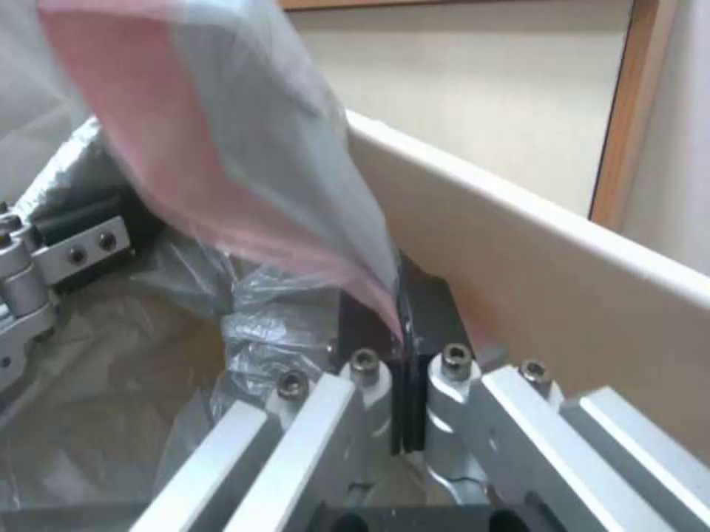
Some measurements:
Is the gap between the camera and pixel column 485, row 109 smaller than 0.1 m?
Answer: no
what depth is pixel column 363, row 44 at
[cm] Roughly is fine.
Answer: Maybe 37 cm.
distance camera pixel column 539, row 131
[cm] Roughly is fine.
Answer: Close to 30 cm.
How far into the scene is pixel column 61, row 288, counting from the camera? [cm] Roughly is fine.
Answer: Pixel column 61, row 288 sits about 13 cm away.
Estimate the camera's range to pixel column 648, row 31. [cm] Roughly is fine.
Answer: About 23 cm.
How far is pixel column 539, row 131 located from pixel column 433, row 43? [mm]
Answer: I'd say 110 mm.
